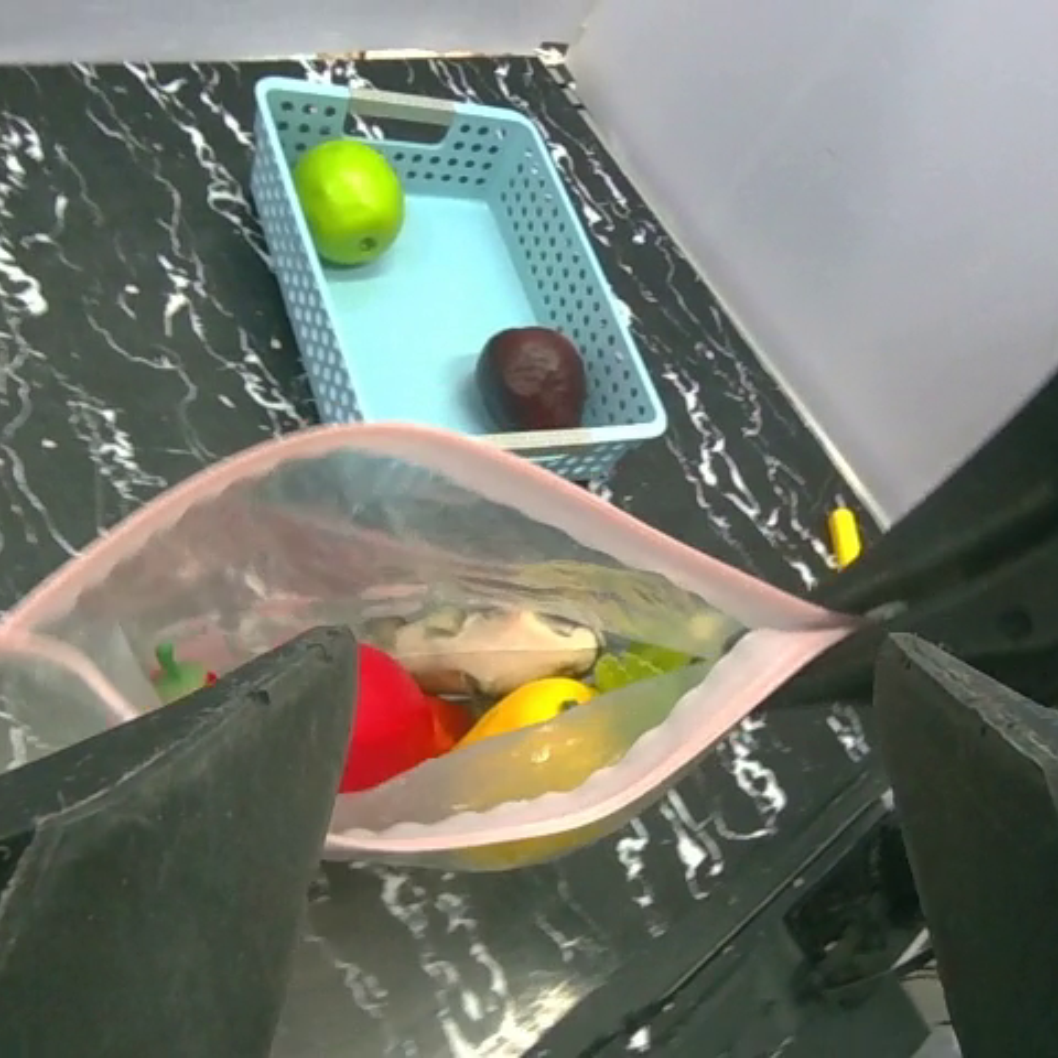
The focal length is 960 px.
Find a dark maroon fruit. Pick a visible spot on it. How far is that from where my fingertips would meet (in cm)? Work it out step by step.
Where the fingertips would meet: at (611, 652), depth ≈ 14.9 cm
Dark maroon fruit: at (530, 369), depth ≈ 63.5 cm
Forward = object depth - fingertip depth = 63.5 - 14.9 = 48.6 cm
Right of the fingertips ≈ -6.2 cm
Down from the fingertips ≈ -13.0 cm
Distance = √(forward² + right² + down²) = √(48.6² + (-6.2)² + (-13.0)²) = 50.7 cm
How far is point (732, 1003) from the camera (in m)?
0.56
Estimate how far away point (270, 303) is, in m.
0.64
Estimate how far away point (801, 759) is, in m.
0.67
